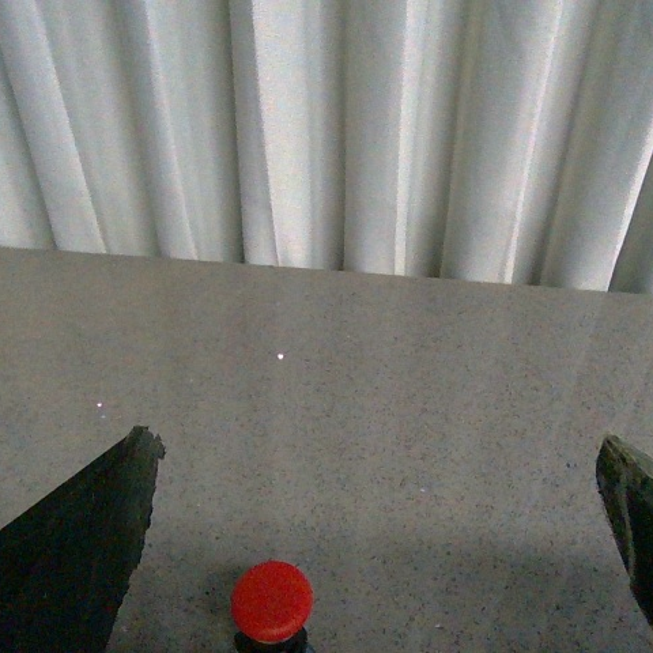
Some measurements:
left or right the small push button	left
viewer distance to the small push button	248 mm
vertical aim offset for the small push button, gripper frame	down 160 mm
